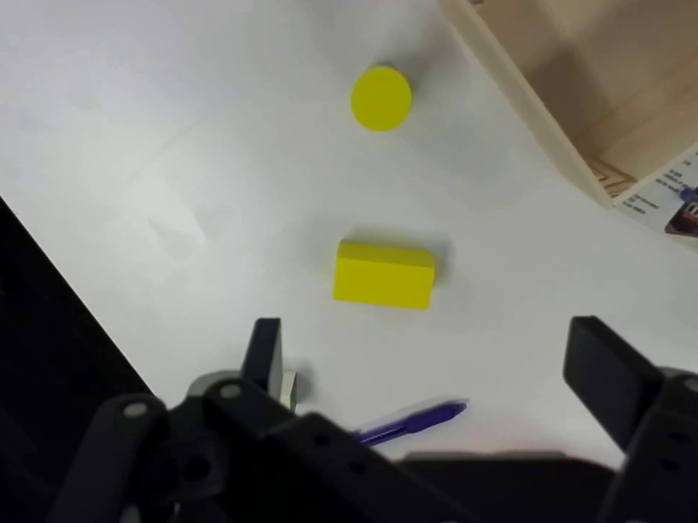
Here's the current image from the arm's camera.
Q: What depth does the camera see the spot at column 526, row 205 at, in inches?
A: Seen from the camera, the spot at column 526, row 205 lies at a depth of 13.0 in.
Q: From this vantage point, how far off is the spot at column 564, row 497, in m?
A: The range from the camera to the spot at column 564, row 497 is 0.088 m.
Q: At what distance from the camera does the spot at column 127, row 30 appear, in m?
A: Along the camera's viewing axis, the spot at column 127, row 30 is 0.302 m out.
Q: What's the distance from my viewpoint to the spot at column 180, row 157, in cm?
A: The estimated depth of the spot at column 180, row 157 from the camera is 32.9 cm.
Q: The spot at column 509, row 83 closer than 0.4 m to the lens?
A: Yes
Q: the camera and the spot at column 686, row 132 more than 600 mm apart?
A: No
